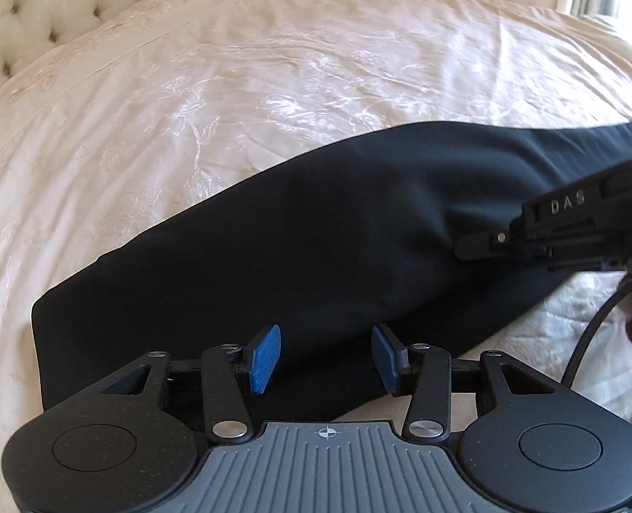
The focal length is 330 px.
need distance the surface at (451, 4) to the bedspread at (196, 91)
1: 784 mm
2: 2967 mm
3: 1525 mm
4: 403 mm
1
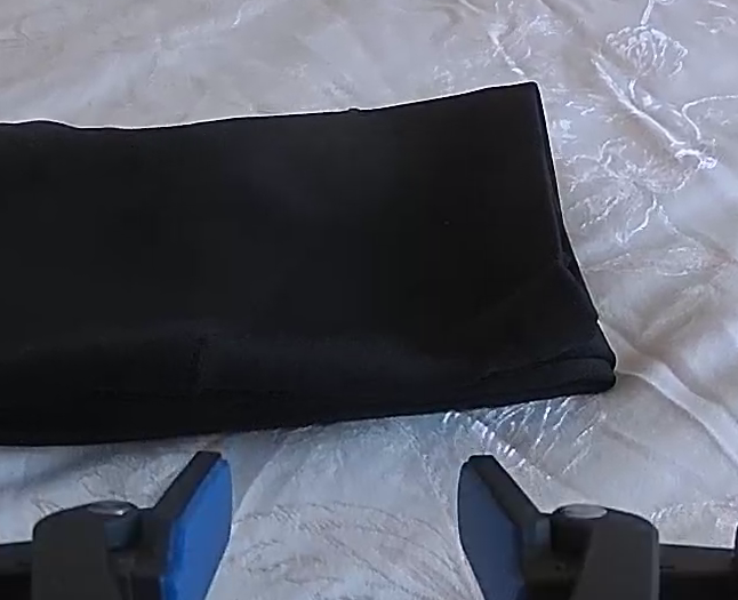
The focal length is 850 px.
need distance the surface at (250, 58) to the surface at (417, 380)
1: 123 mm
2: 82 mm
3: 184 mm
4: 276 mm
4
